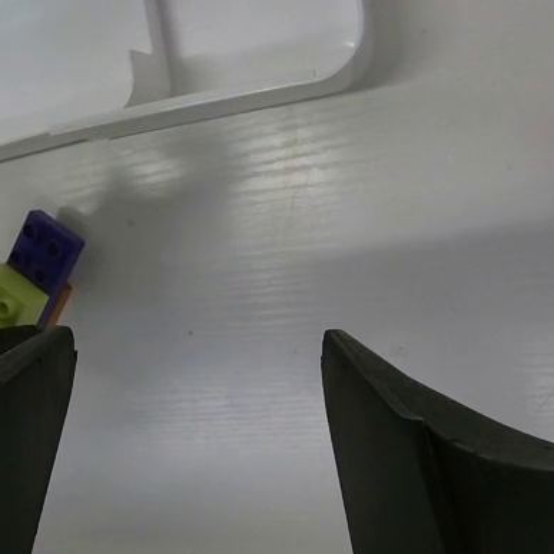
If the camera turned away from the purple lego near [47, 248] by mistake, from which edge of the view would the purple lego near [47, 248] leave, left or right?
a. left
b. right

a.

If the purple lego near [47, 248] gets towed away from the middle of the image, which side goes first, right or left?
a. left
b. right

a.

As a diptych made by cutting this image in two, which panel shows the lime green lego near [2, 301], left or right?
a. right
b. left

b.

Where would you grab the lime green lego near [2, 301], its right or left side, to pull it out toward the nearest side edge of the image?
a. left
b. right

a.

